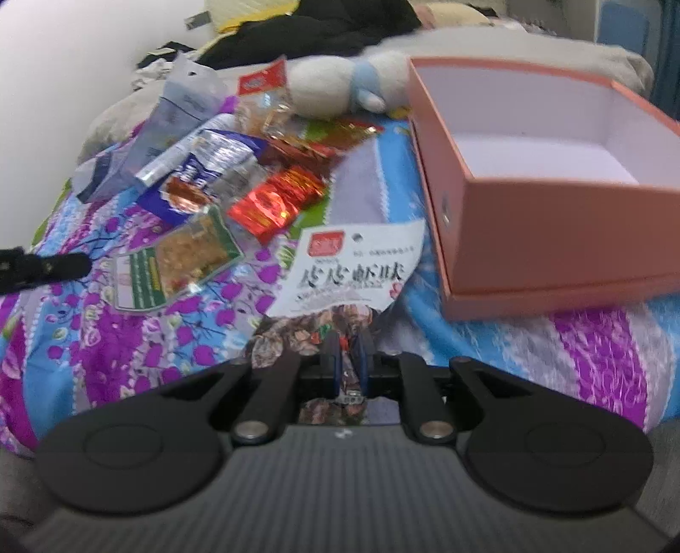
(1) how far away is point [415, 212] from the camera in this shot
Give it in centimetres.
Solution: Roughly 29.5 cm.
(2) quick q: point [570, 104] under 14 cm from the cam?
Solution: No.
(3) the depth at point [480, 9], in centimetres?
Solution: Roughly 100.5 cm.
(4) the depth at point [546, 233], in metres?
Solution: Roughly 0.150 m.
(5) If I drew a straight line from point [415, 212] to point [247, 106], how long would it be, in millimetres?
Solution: Roughly 346 mm.
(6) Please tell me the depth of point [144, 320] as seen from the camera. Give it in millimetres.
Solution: Roughly 251 mm.
